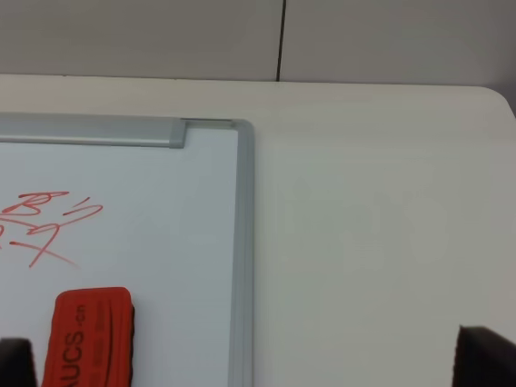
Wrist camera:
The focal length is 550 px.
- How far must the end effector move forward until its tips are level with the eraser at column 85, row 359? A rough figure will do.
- 22 cm in the pointing direction.
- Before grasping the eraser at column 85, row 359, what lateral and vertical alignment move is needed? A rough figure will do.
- Move 10 cm left and 17 cm down.
